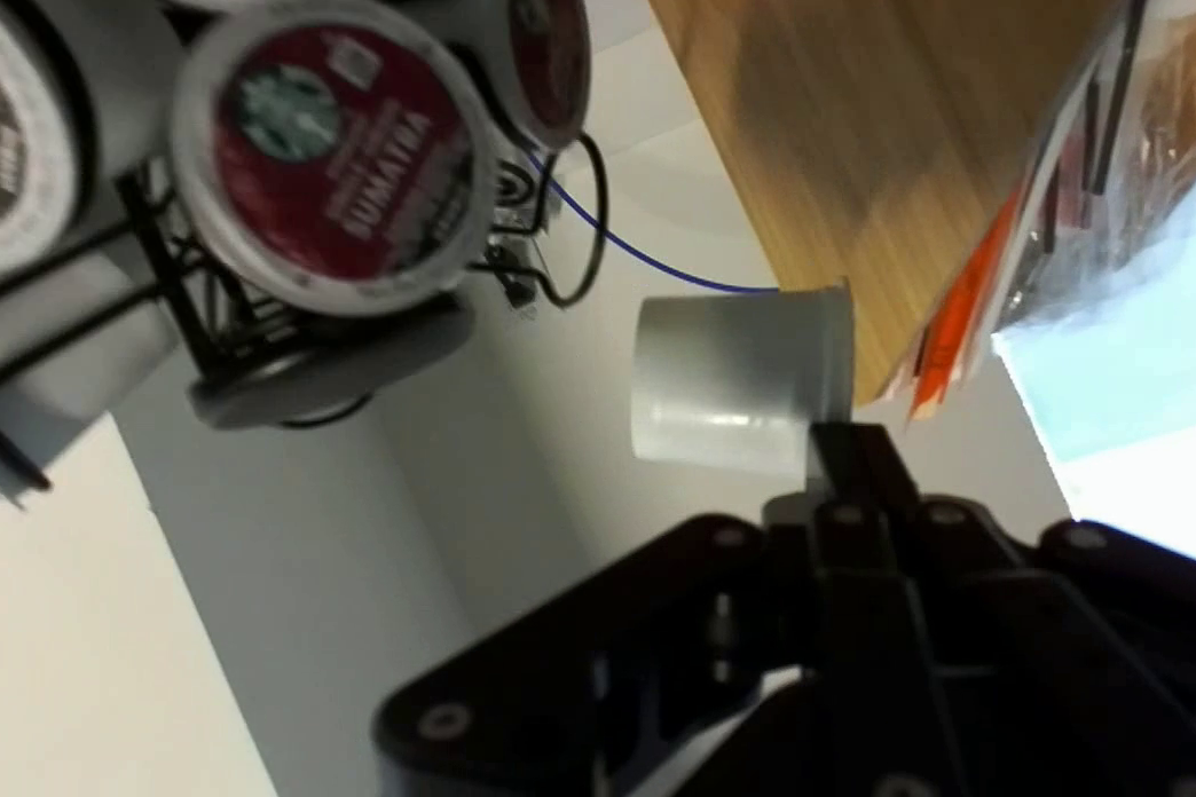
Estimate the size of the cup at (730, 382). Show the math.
Real size: about 4.8 cm
Edge pixels: (631, 377), (852, 390)
Size in pixels = sqrt((852 - 631)^2 + (390 - 377)^2) = 221 px
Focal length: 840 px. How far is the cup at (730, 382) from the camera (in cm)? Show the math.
Depth = focal length * real size / size in pixels = 840 * 4.8 / 221 = 18.2 cm
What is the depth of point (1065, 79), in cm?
20.1
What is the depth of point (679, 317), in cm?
18.5
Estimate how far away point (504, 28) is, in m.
0.172
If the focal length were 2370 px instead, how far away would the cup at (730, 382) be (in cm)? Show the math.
Depth = focal length * real size / size in pixels = 2370 * 4.8 / 221 = 51.5 cm
